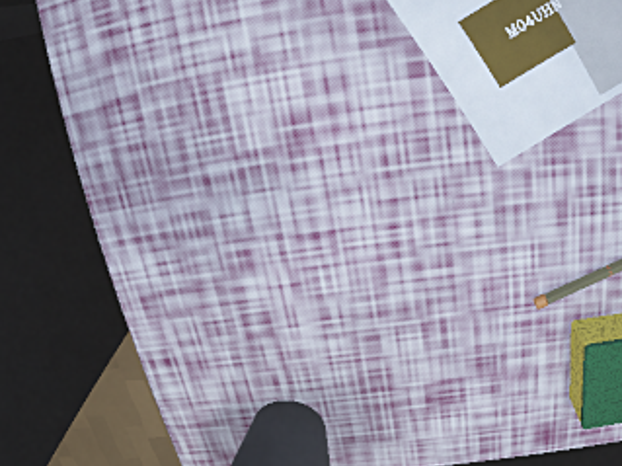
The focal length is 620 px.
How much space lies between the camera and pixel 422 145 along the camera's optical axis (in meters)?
0.367

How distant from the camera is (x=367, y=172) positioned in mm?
376

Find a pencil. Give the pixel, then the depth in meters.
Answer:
[585, 281], 0.379 meters

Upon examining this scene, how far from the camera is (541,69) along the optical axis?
1.121ft

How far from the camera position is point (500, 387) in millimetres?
425

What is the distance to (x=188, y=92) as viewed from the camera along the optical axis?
36.8 centimetres

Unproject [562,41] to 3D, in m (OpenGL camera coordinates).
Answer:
(0.146, 0.118, -0.334)

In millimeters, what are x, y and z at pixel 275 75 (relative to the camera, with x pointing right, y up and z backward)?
(-22, 94, -360)

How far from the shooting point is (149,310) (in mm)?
427

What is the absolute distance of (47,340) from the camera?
617mm

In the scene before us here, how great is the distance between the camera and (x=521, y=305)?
39.9 centimetres
